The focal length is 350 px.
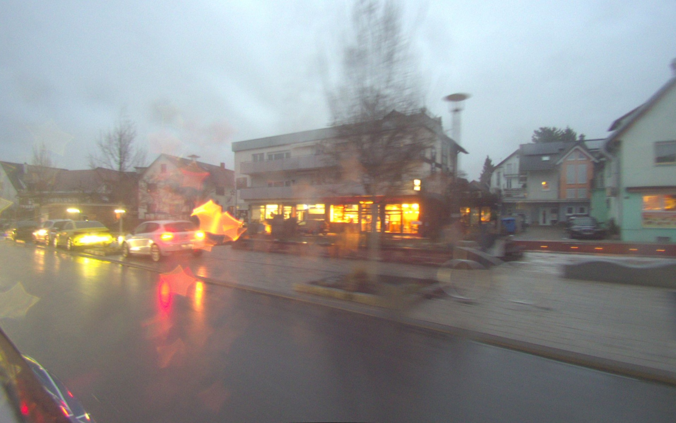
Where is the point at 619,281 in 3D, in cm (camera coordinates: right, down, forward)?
(607, 145, 743)

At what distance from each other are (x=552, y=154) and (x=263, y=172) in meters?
34.0

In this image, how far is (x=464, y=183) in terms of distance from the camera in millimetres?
13116

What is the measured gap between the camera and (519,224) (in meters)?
29.3

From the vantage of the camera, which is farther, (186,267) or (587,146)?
(587,146)

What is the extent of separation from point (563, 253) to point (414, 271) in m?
8.81

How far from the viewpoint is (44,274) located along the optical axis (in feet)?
32.6

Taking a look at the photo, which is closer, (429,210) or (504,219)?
(429,210)

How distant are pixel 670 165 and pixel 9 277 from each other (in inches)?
1214

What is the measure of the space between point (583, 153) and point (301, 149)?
30807 millimetres

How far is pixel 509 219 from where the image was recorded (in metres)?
28.3

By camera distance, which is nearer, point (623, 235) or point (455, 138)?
point (455, 138)

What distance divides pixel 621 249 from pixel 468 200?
25.1 ft

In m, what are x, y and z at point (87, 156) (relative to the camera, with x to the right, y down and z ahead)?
(-10.94, -2.32, 15.68)

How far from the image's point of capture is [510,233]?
2937 centimetres

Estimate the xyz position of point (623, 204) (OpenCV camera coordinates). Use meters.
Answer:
(18.03, -0.37, 21.77)

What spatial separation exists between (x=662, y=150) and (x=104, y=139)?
30538mm

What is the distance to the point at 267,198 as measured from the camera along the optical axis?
3722 centimetres

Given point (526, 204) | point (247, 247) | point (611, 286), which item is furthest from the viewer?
point (526, 204)

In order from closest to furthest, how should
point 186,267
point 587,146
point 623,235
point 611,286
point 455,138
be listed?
1. point 611,286
2. point 455,138
3. point 186,267
4. point 623,235
5. point 587,146

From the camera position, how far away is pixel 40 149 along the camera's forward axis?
25021 millimetres

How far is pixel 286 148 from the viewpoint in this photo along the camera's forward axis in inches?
1484

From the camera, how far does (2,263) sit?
12789mm
